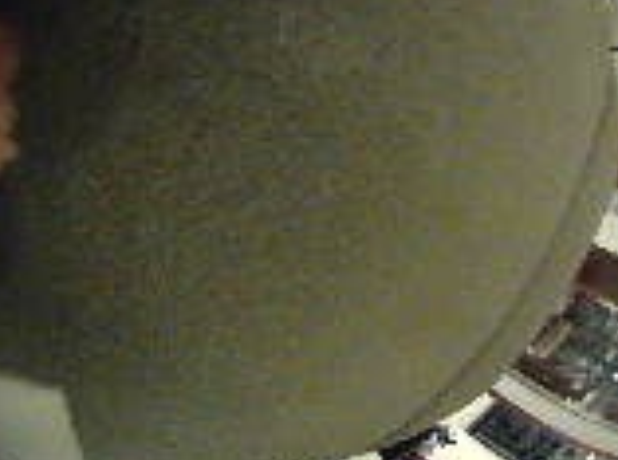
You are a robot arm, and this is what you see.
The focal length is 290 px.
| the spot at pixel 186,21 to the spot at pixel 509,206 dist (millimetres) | 225 |
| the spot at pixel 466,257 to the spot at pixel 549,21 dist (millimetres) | 169 |
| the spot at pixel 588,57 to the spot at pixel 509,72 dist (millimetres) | 183 |
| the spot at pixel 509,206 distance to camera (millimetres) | 194 |
